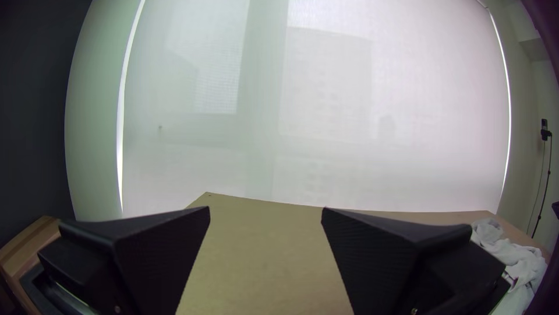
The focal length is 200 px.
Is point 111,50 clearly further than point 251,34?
Yes

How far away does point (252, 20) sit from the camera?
52.1cm

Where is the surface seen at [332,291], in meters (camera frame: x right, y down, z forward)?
(0.093, 0.187, 0.231)

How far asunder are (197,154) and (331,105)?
1.392 ft

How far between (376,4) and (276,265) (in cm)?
81.9

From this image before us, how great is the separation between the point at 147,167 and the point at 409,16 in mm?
1112

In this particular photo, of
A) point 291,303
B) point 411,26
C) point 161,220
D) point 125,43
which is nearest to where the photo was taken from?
point 161,220

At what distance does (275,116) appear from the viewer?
55.8cm

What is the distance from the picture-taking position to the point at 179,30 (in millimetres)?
545

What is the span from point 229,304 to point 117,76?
33.62 inches

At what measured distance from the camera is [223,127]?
576mm

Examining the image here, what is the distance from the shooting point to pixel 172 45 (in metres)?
0.556

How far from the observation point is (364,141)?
0.543 meters

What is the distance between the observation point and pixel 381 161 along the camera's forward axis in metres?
0.543

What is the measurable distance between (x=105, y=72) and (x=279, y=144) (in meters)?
0.817

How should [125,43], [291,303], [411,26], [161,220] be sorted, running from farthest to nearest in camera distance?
1. [125,43]
2. [411,26]
3. [291,303]
4. [161,220]

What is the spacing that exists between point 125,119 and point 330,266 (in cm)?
78.7

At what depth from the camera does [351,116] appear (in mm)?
537

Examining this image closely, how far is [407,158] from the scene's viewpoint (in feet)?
1.747

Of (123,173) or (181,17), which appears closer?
(181,17)

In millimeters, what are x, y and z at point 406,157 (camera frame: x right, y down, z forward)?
(448, -9, 533)

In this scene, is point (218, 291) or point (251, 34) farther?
point (251, 34)

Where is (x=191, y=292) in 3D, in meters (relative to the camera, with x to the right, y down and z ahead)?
(-0.098, 0.174, 0.209)
